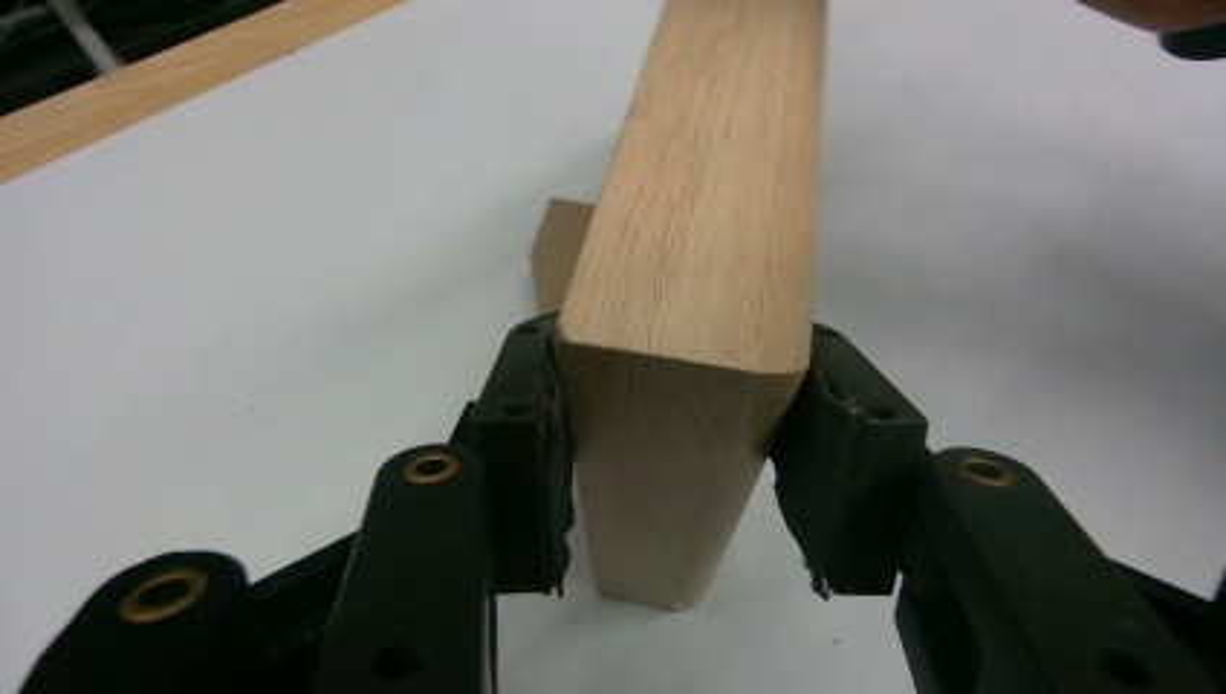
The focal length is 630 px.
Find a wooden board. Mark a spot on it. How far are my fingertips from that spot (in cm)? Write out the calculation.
Where the fingertips would meet: pixel (670, 383), depth ≈ 11.2 cm
Wooden board: pixel (686, 310), depth ≈ 7.5 cm
Forward = object depth - fingertip depth = 7.5 - 11.2 = -3.7 cm
Right of the fingertips ≈ -0.2 cm
Down from the fingertips ≈ -1.1 cm
Total distance = sqrt(forward^2 + right^2 + down^2) = sqrt((-3.7)^2 + (-0.2)^2 + (-1.1)^2) = 3.9 cm
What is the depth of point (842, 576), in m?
0.08
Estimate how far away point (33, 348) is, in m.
0.22
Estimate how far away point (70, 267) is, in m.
0.24
